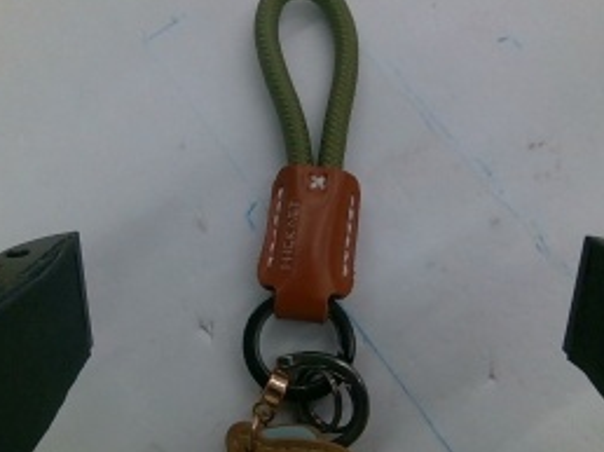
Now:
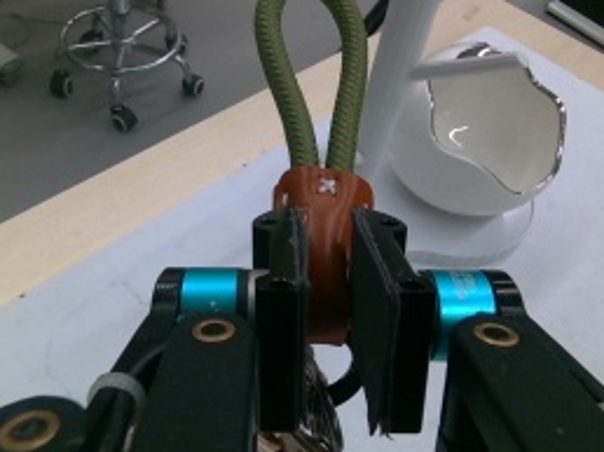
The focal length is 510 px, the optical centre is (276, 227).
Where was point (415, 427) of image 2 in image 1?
on the gripper
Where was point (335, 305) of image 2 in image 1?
moved
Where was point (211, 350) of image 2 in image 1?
on the gripper
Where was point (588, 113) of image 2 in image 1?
out of view
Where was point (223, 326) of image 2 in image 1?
on the gripper
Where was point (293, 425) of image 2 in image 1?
on the gripper
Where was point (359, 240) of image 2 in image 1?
on the gripper
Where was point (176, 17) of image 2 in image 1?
out of view
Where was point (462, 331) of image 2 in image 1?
on the gripper
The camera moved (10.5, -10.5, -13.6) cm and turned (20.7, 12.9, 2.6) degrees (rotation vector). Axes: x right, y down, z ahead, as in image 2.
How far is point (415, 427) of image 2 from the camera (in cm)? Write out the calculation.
Match in image 1: it moves with the camera, so can't triangulate
Depth ≈ 8.2 cm
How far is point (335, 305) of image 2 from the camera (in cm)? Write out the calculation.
Match in image 1: it moved, so can't triangulate
Depth ≈ 10.2 cm
